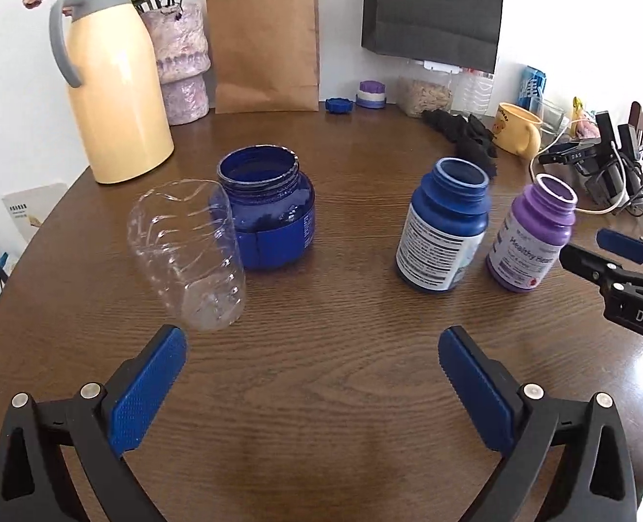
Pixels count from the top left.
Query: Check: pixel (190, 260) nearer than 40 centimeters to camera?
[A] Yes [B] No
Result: A
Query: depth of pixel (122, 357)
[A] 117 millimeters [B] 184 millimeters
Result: B
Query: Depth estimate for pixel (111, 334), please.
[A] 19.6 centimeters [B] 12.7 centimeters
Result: A
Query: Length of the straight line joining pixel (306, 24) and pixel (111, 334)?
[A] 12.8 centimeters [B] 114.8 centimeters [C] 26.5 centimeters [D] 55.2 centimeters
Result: D
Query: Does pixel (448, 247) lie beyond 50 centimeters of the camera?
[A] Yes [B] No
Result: B
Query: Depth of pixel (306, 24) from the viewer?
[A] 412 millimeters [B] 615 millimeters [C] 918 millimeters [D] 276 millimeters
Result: A
